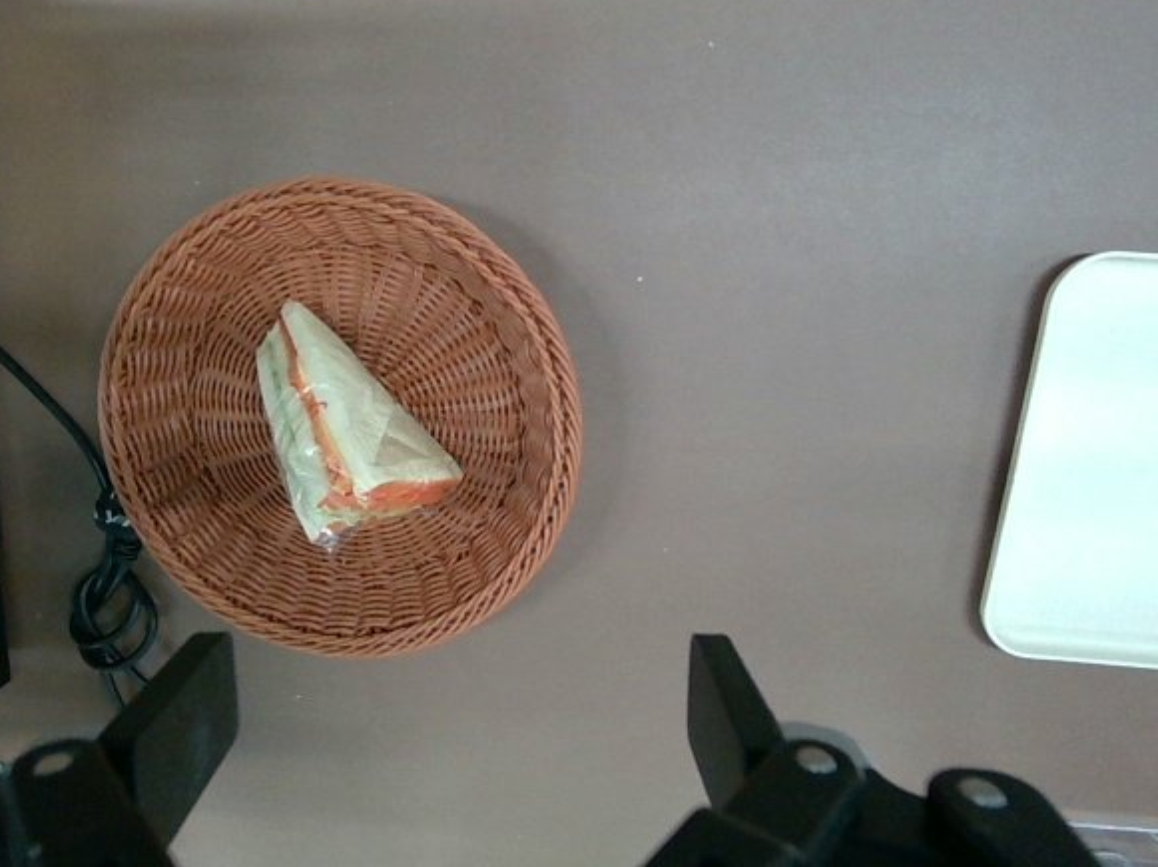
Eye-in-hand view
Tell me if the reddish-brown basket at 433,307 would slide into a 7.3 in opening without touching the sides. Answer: no
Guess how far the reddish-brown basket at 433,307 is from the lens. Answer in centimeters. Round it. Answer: 48
